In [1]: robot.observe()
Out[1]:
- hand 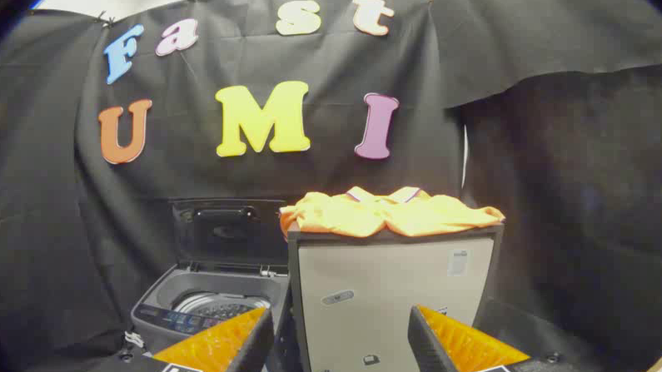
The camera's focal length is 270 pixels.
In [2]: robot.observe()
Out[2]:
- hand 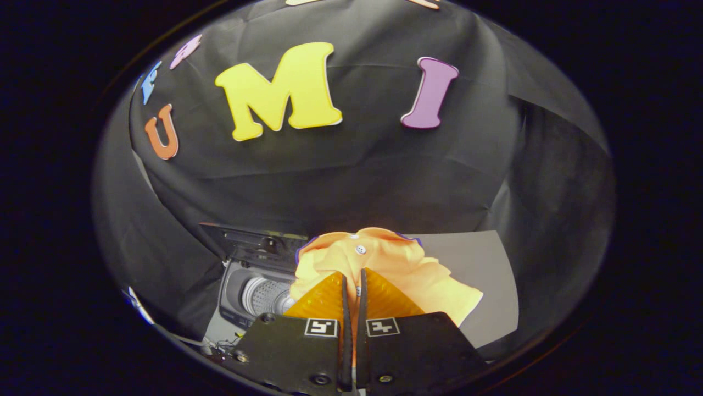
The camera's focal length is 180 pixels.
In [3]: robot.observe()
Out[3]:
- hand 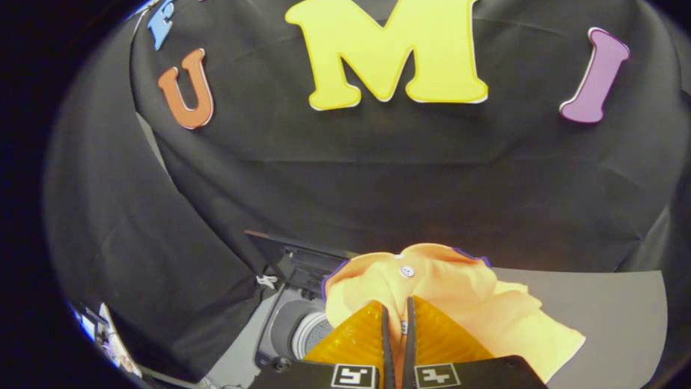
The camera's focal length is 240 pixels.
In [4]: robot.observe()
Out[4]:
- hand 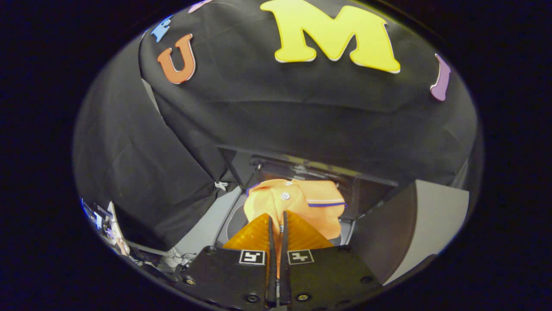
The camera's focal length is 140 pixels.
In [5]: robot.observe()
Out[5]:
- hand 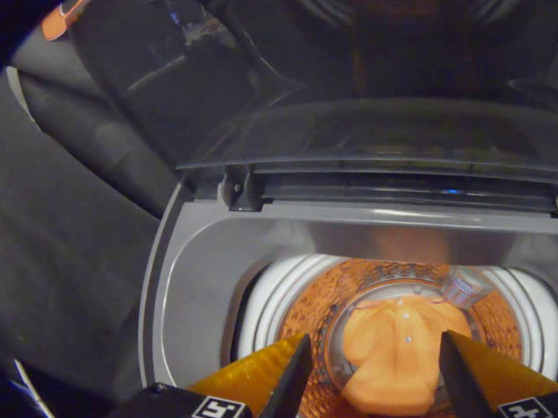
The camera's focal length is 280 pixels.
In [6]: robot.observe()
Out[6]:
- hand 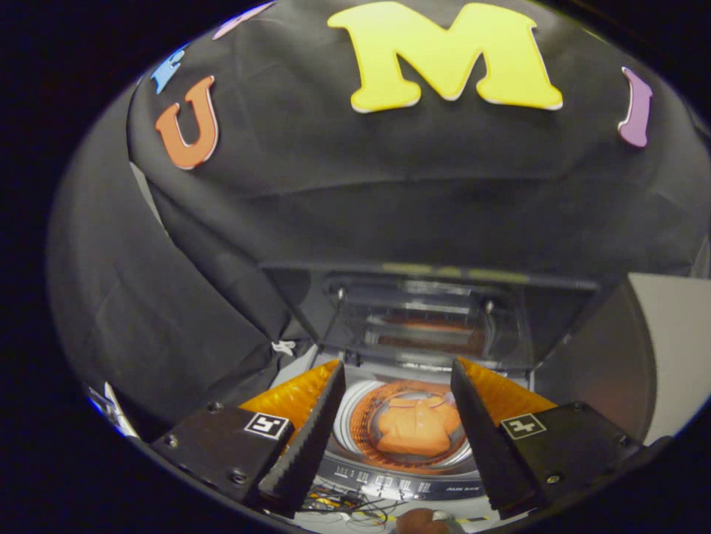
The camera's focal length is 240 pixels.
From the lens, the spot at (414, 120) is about 33.4 cm away.
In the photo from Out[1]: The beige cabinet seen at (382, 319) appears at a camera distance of 45.1 cm.
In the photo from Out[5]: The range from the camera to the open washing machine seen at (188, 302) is 21.6 cm.
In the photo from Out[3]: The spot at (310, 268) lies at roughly 41.4 cm from the camera.
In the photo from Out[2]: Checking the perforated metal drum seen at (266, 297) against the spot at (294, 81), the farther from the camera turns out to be the perforated metal drum seen at (266, 297).
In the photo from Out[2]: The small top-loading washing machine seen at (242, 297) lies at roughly 45.7 cm from the camera.
